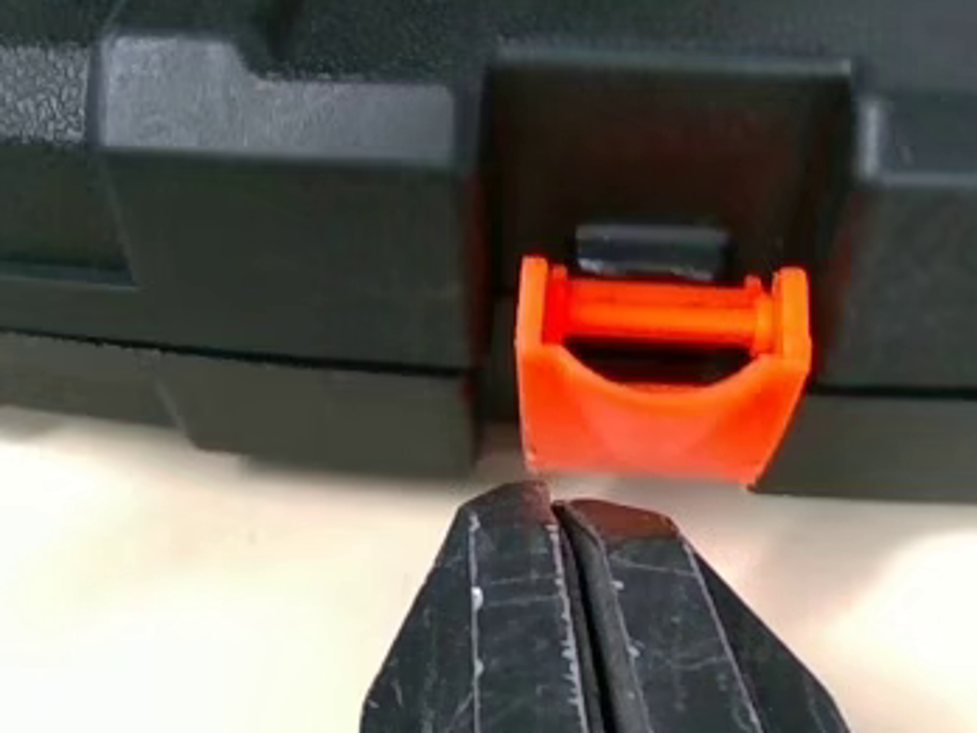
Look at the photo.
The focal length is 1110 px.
The width of the small orange plastic latch is 2.7 cm.
